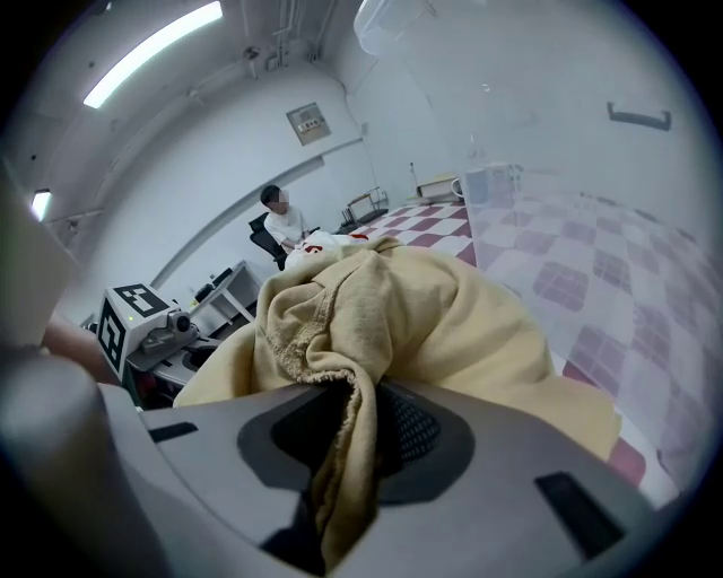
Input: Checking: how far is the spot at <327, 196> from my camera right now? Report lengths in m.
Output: The spot at <327, 196> sits about 2.295 metres away.
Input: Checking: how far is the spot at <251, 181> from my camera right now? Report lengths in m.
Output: The spot at <251, 181> sits about 1.778 metres away.
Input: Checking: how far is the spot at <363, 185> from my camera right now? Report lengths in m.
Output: The spot at <363, 185> sits about 2.358 metres away.
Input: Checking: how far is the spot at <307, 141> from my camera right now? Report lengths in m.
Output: The spot at <307, 141> sits about 1.794 metres away.
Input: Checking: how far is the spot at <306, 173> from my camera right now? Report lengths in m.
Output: The spot at <306, 173> sits about 2.042 metres away.
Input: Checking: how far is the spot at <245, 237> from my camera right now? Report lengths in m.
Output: The spot at <245, 237> sits about 2.145 metres away.
